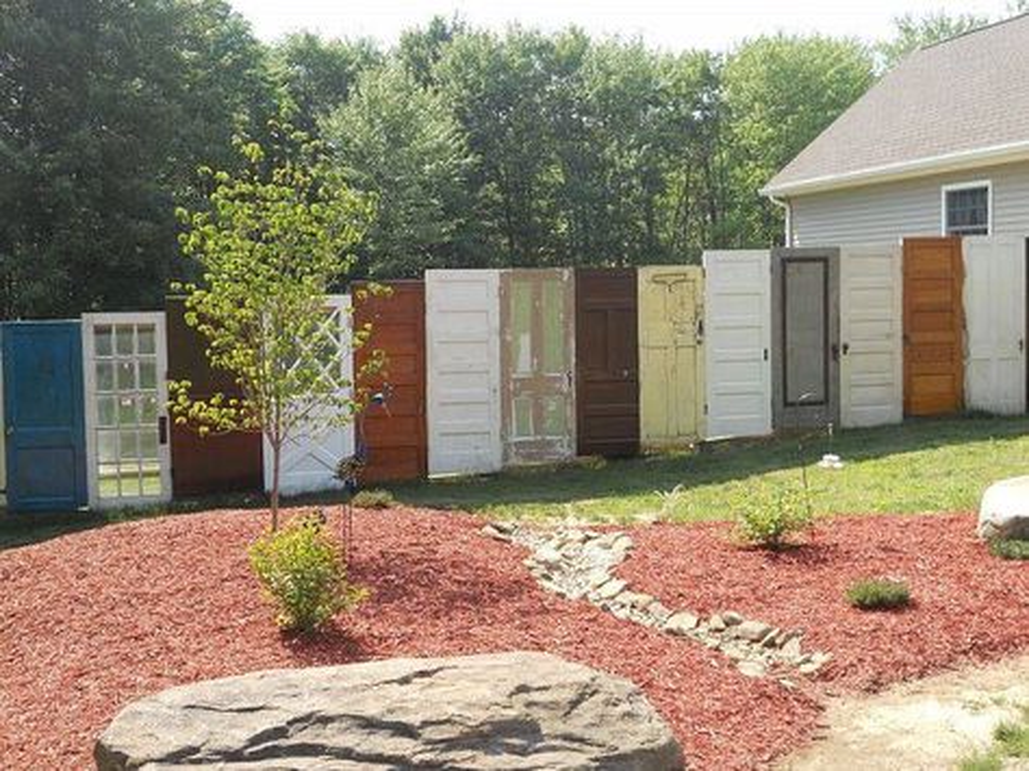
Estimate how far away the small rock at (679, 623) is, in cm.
693.0
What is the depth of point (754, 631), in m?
6.734
